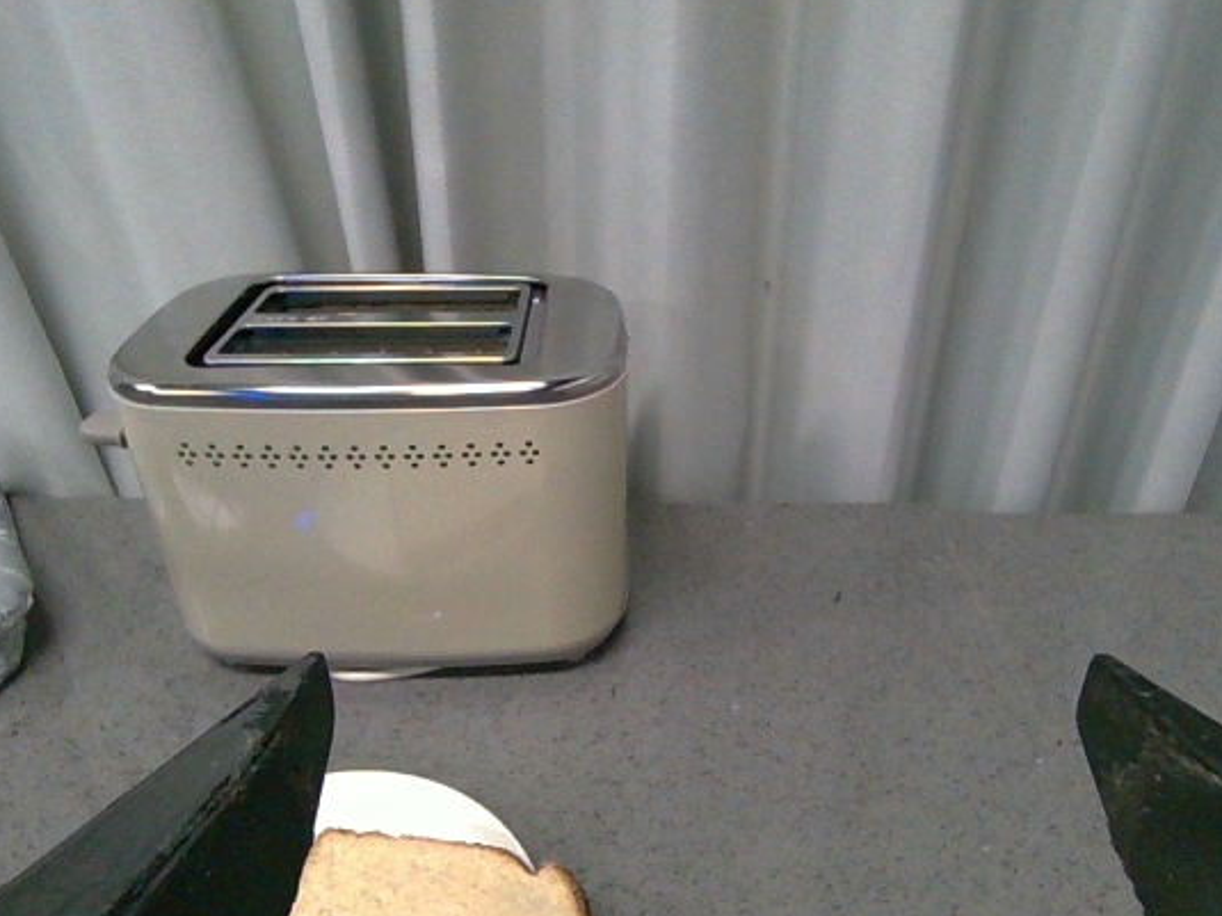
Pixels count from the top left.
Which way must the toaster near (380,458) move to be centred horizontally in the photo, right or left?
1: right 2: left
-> 1
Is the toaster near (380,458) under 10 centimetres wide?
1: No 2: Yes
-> 1
